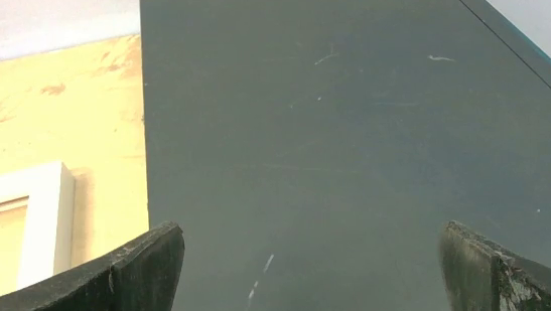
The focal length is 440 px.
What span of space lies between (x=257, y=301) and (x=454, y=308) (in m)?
0.10

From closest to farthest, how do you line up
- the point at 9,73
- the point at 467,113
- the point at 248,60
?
the point at 467,113
the point at 248,60
the point at 9,73

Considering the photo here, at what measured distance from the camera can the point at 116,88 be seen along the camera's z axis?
413 mm

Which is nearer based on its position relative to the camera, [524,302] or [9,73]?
[524,302]

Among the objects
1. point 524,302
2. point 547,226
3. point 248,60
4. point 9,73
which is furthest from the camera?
point 9,73

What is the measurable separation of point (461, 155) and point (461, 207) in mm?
39

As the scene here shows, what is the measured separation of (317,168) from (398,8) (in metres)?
0.19

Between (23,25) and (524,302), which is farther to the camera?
(23,25)

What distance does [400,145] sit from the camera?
26.2 cm

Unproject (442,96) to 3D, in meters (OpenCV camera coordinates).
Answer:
(0.112, -0.040, 0.287)

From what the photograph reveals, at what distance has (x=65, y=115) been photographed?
39.3 cm

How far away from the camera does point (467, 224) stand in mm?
217

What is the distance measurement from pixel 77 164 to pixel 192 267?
0.573 ft

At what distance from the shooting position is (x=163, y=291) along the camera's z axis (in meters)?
0.13

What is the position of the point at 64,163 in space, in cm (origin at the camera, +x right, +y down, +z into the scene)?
(-16.1, 0.7, 35.1)

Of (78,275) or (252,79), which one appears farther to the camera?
(252,79)

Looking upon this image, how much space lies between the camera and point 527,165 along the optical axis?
0.24 meters

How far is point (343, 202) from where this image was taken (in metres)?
0.24

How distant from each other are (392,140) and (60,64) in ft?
1.13

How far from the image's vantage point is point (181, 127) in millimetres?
297

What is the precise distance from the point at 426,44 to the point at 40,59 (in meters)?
0.37

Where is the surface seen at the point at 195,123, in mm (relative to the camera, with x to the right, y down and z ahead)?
(-52, -21, 298)

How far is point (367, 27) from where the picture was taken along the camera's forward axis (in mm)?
354
